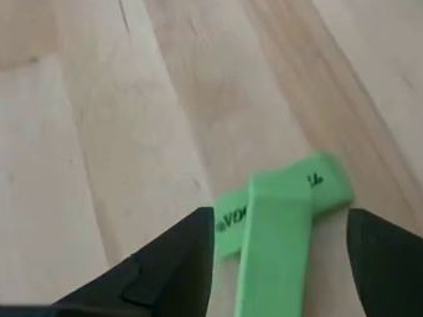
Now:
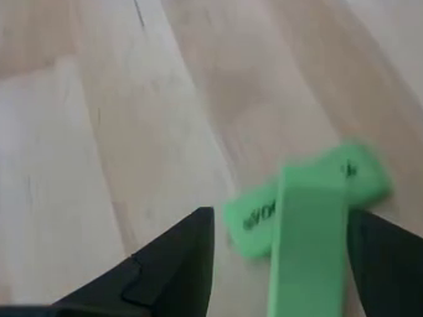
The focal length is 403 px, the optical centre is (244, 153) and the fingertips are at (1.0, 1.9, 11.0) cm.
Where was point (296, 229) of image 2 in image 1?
[264, 233]
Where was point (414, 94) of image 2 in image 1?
[379, 109]
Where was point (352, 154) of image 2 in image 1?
[319, 164]
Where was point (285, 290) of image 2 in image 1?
[253, 289]
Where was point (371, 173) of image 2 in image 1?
[335, 183]
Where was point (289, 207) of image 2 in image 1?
[259, 212]
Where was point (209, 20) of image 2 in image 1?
[191, 26]
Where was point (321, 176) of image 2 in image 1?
[290, 184]
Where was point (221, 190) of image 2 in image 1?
[196, 193]
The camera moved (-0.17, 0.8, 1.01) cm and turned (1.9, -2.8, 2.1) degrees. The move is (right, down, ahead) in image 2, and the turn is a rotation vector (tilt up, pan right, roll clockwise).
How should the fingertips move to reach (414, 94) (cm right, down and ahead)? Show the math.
Match in image 1: (379, 109)
Lens distortion: small
Without the rotation = (379, 109) rotated by (-1.9, 2.8, -2.1) degrees = (399, 116)
Parallax in y = 116 − 94 = 22 px
Pixels from centre = 116 − 153 = -37 px
Depth = (focal length × move down − pixels from centre × move ahead) ÷ parallax = (403 × 0.8 − (-37) × 1.01) ÷ 22 = (322.4 − (-37.37)) ÷ 22 = 359.77 ÷ 22 = 16.4 cm
Right of the camera = (x − centre x) × depth ÷ focal length = (414 − 244) × 16.4 ÷ 403 = 6.9 cm
Down from the camera = (y − centre y) × depth ÷ focal length = (94 − 153) × 16.4 ÷ 403 = -2.4 cm
Offset = (right, down, depth) − fingertips = (6.9, -2.4, 16.4) − (1.0, 1.9, 11.0) = (5.9, -4.3, 5.4) cm
Between the fingers? no
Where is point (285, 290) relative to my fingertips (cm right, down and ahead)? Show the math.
Match in image 1: (253, 289)
Lens distortion: small
Without the rotation = (253, 289) rotated by (-1.9, 2.8, -2.1) degrees = (278, 304)
Parallax in y = 304 − 290 = 14 px
Pixels from centre = 304 − 153 = 151 px
Depth = (focal length × move down − pixels from centre × move ahead) ÷ parallax = (403 × 0.8 − 151 × 1.01) ÷ 14 = (322.4 − 152.51) ÷ 14 = 169.89 ÷ 14 = 12.1 cm
Right of the camera = (x − centre x) × depth ÷ focal length = (285 − 244) × 12.1 ÷ 403 = 1.2 cm
Down from the camera = (y − centre y) × depth ÷ focal length = (290 − 153) × 12.1 ÷ 403 = 4.1 cm
Offset = (right, down, depth) − fingertips = (1.2, 4.1, 12.1) − (1.0, 1.9, 11.0) = (0.2, 2.2, 1.1) cm
Between the fingers? no
